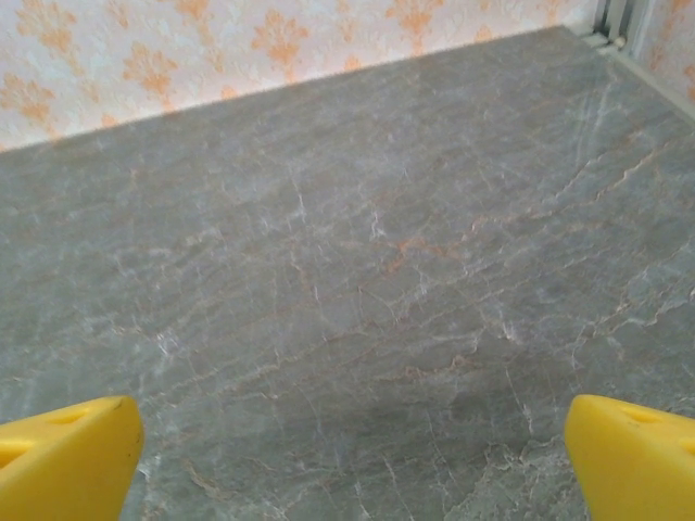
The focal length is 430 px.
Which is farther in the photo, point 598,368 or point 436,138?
point 436,138

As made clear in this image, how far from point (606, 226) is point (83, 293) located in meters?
0.332

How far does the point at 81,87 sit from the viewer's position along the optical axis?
0.453 metres

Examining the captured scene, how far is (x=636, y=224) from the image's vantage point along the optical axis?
0.238 m

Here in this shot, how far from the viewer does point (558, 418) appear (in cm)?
17.7

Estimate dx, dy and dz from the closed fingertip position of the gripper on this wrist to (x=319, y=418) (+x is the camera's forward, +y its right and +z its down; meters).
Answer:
(0.103, -0.015, 0.040)

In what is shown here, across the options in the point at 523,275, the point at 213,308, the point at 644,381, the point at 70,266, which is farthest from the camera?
the point at 70,266

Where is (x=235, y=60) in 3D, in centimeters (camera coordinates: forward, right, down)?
(45.0, -12.5, -21.0)

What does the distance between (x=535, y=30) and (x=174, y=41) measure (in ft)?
1.210

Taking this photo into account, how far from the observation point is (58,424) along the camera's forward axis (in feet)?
0.253

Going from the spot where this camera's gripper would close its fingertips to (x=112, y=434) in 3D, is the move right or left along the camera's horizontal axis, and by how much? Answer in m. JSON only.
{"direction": "left", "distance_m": 0.048}

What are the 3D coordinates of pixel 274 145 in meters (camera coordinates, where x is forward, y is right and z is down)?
(0.366, -0.067, -0.096)

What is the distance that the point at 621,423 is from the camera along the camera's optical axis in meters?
0.076

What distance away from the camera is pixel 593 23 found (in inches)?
17.48

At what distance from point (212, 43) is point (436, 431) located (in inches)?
16.93

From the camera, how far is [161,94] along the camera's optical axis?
466 mm

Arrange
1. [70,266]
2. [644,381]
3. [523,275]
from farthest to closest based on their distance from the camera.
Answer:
[70,266] > [523,275] > [644,381]

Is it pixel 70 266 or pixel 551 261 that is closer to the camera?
pixel 551 261

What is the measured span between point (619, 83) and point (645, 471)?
35.8cm

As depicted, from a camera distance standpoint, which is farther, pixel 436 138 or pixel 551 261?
pixel 436 138

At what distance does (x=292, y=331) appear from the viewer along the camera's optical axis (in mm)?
232

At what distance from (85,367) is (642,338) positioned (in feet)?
0.955

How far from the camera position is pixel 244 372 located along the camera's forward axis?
0.219 m

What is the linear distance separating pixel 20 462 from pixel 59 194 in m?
0.389

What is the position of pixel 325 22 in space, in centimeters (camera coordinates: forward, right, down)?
(43.3, -2.7, -24.1)

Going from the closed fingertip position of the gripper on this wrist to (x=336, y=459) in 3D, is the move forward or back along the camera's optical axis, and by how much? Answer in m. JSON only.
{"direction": "forward", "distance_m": 0.089}

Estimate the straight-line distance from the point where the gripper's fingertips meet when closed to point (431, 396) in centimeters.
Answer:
11.0
